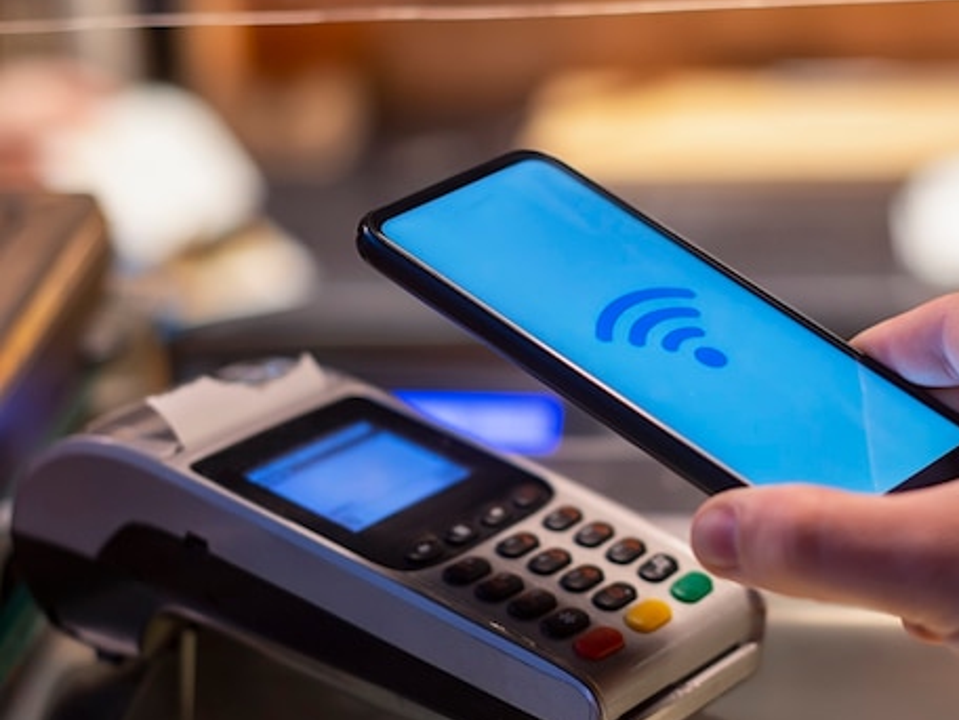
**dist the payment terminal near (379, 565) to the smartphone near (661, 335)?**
0.079 m

